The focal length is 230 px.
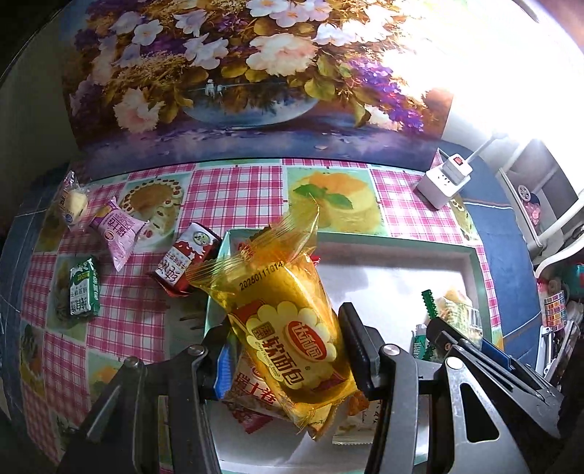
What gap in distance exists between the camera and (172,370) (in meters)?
0.061

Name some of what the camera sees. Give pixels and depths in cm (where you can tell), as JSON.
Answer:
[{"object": "yellow bread packet", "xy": [288, 328], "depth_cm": 8.6}, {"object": "tray", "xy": [398, 243], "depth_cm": 21.2}, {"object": "green packet", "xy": [79, 292]}]

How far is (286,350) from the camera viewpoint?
87mm

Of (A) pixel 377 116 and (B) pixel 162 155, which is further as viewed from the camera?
(B) pixel 162 155

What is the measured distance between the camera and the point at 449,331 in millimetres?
116

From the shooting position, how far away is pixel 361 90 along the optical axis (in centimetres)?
21.3

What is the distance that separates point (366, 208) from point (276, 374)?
0.736ft

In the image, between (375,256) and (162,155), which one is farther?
(162,155)

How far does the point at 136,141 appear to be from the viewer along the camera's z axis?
0.791 feet

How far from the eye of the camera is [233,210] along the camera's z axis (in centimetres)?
25.0

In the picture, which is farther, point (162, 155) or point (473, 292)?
point (162, 155)

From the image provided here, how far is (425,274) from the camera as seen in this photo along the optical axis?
0.729 ft

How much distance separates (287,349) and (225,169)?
0.852ft

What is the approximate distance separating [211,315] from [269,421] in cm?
10.5

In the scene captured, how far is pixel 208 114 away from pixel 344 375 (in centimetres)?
29.9

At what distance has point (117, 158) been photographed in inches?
10.03

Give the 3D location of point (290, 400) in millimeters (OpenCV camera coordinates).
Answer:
(0, 73, 91)

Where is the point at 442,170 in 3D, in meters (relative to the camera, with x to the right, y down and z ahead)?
(0.226, -0.119, 0.263)
